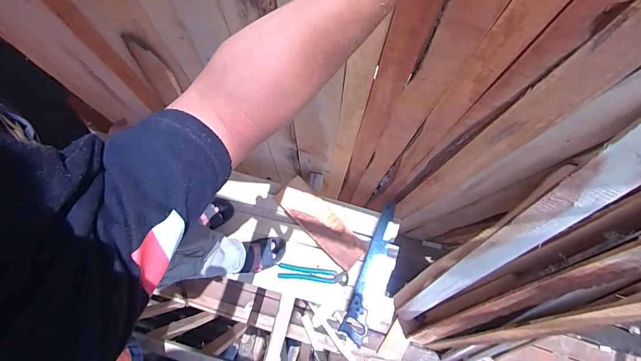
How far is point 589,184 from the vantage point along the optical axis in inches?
25.98

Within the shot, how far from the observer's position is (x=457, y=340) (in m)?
1.599

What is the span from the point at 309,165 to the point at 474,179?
1.865 feet

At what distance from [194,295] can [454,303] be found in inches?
54.61

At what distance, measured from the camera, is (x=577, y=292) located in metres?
0.971

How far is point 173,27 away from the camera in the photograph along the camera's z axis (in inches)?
28.69

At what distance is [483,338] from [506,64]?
1.259 metres

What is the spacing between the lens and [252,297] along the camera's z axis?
78.45 inches

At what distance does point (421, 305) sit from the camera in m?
1.595

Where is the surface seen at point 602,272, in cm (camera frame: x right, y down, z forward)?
(68.5, 22.4, 86.2)

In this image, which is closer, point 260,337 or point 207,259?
point 207,259

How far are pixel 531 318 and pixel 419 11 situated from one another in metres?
1.072

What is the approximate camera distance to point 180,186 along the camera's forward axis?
0.268m

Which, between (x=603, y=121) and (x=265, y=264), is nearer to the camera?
(x=603, y=121)

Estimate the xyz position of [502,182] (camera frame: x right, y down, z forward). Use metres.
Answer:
(0.506, 0.005, 0.982)

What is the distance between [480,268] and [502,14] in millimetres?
849

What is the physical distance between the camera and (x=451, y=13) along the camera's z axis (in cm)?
48.0

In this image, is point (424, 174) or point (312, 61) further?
point (424, 174)

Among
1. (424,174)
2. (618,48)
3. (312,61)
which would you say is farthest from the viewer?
(424,174)

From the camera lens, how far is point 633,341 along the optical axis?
193.4 cm

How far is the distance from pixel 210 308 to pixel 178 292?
22.0 centimetres

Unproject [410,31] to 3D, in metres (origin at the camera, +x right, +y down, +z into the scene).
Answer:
(0.136, -0.224, 0.531)

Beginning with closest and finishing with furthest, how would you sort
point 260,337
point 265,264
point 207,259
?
point 207,259 → point 265,264 → point 260,337
